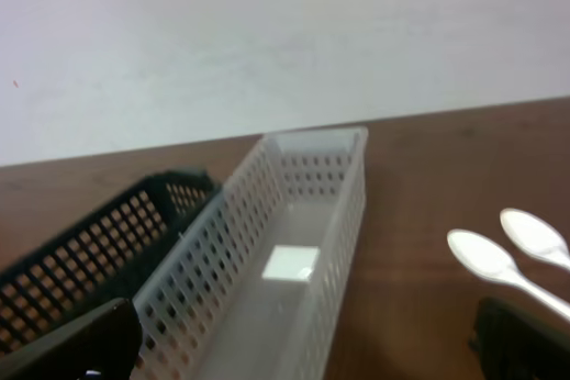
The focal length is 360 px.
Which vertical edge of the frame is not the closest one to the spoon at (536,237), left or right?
Left
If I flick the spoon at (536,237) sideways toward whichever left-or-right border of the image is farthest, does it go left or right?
Left
